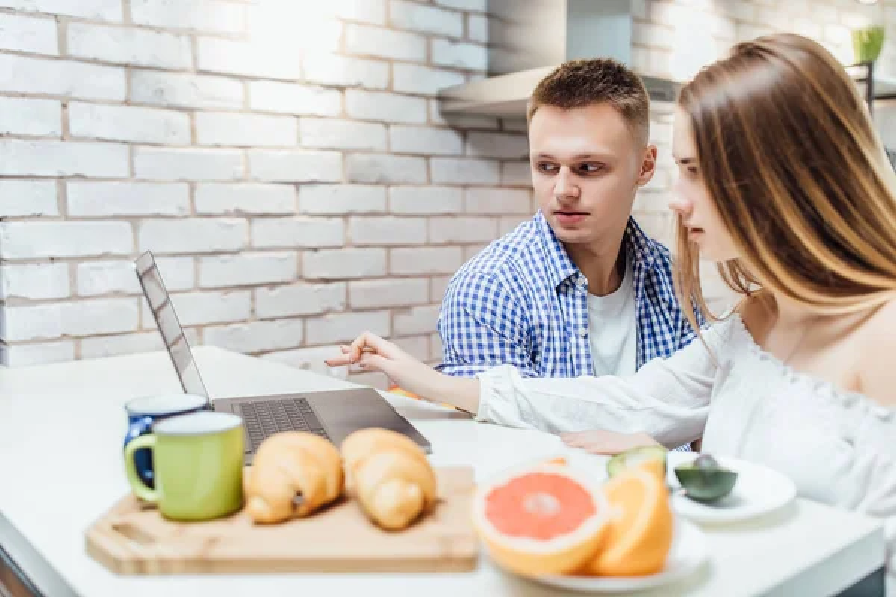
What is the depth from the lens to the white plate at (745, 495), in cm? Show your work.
Opposite edges: (669, 480), (797, 495)
Physical size parallel to the image plane ≈ 13.4 cm
Apparent size = √((797 - 669)² + (495 - 480)²) = 129 px
Focal length ≈ 810 px
Depth = focal length × physical size / apparent size = 810 × 13.4 / 129 = 84.1 cm
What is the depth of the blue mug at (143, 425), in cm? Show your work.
Opposite edges: (204, 397), (143, 482)
Physical size parallel to the image plane ≈ 11.6 cm
Apparent size = √((204 - 143)² + (482 - 397)²) = 105 px
Depth = focal length × physical size / apparent size = 810 × 11.6 / 105 = 89.5 cm
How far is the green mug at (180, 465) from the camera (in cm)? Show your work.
Opposite edges: (124, 465), (244, 465)
Physical size parallel to the image plane ≈ 11.4 cm
Apparent size = 244 - 124 = 120 px
Depth = focal length × physical size / apparent size = 810 × 11.4 / 120 = 77.0 cm
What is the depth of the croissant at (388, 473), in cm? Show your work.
Opposite edges: (388, 430), (389, 531)
Physical size parallel to the image plane ≈ 9.6 cm
Apparent size = √((389 - 388)² + (531 - 430)²) = 101 px
Depth = focal length × physical size / apparent size = 810 × 9.6 / 101 = 77.0 cm
